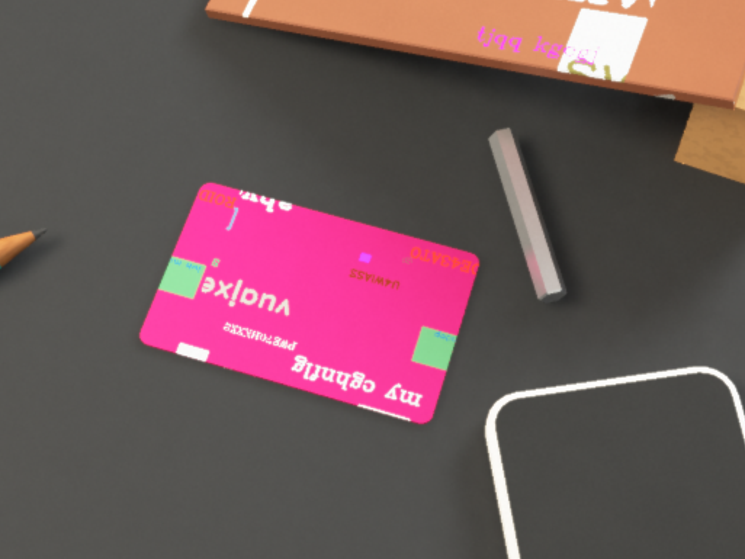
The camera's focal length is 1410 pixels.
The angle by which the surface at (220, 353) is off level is 0°.
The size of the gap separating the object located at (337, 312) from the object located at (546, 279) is 0.013 m.
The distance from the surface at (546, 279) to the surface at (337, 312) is 0.060 m.
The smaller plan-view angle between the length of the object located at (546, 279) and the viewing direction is 11°.
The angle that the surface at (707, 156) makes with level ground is 90°.
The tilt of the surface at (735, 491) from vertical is 90°.
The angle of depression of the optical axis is 65°.
